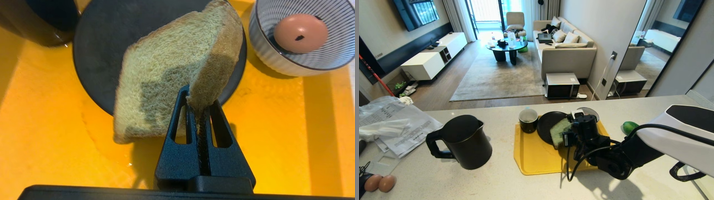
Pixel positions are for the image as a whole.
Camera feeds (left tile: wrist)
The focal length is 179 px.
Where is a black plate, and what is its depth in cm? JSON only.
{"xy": [97, 55], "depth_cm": 19.8}
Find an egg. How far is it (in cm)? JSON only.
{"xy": [300, 34], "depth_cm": 19.8}
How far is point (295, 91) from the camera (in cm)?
22.8
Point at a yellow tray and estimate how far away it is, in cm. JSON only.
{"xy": [41, 125], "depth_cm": 19.0}
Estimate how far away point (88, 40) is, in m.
0.20
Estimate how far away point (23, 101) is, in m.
0.19
